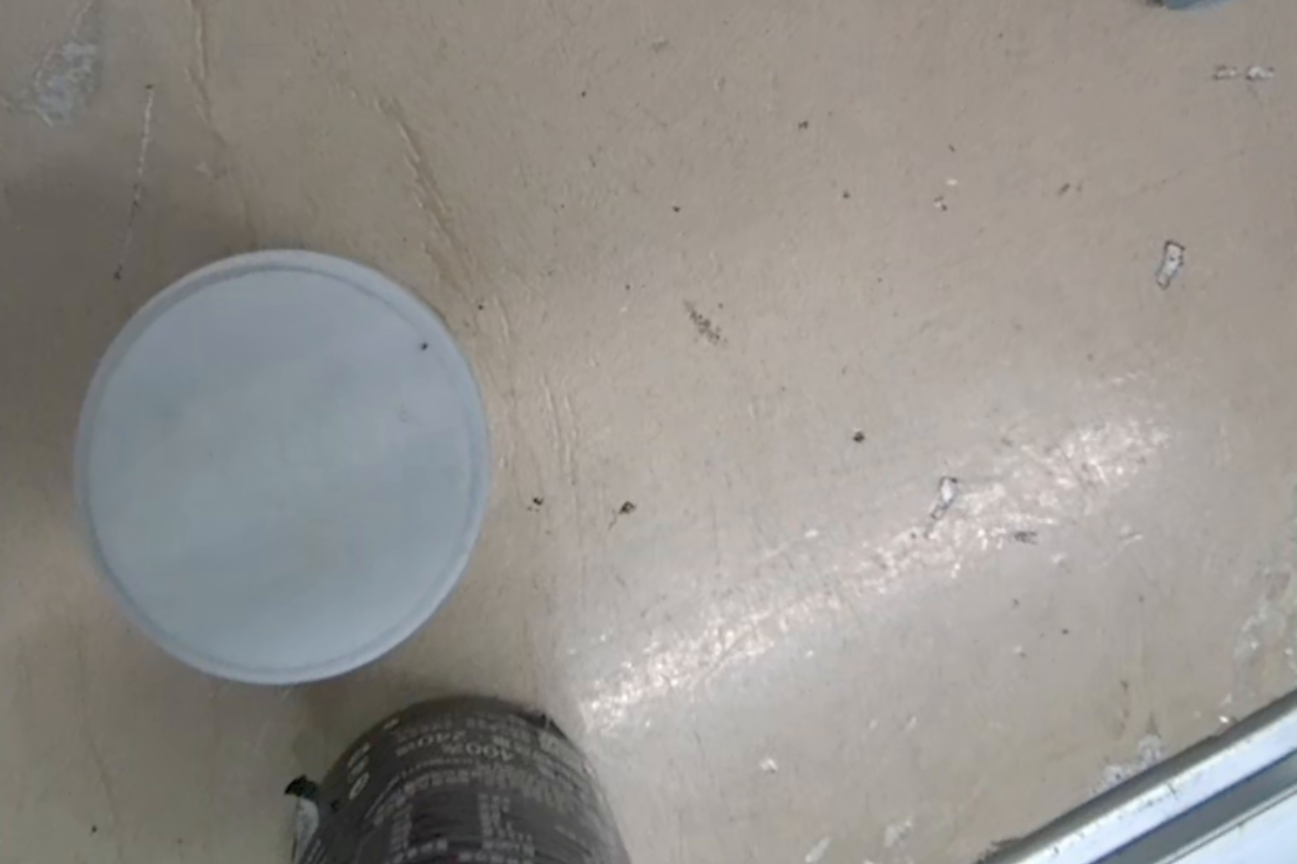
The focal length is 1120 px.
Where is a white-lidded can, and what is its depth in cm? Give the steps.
Location: (283, 462)
Edges: (213, 263), (355, 671)
Apparent span = √((355 − 213)² + (671 − 263)²) = 432 px
Actual span ≈ 6.5 cm
Depth = focal length × actual span / apparent span = 1120 × 6.5 / 432 = 16.9 cm
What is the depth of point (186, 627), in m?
0.17
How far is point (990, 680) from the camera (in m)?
0.27
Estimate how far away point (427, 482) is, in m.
0.18
